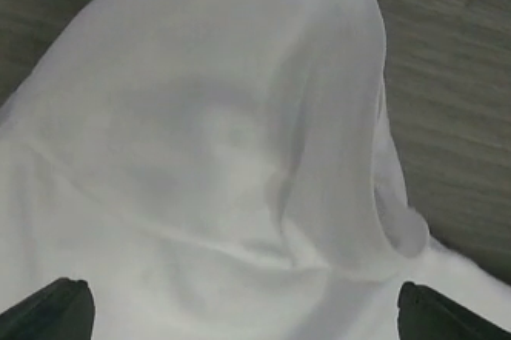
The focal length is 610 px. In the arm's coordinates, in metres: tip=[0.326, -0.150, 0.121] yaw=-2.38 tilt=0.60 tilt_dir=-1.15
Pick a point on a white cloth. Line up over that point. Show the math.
White cloth: pixel (191, 159)
Going straight down, the gripper lands at: (190, 187)
Offset right in the image ≈ 0.000 m
Offset up in the image ≈ 0.012 m
Image right, in the arm's axes = (cos(yaw), sin(yaw)) = (cos(-2.38), sin(-2.38)) = (-0.724, -0.690)
Image up, in the arm's axes = (-sin(yaw), cos(yaw)) = (0.690, -0.724)
Move = offset right · image right + offset up · image up = 0.000 · (-0.724, -0.690) + 0.012 · (0.690, -0.724) = (0.008, -0.009) m
New position = tip + move = (0.326, -0.150) + (0.008, -0.009) = (0.334, -0.159) m
Distance to move = √(0.008² + (-0.009)²) = 0.012 m
Lined up before moving (within 0.02 m)? 0.012 < 0.02, so yes
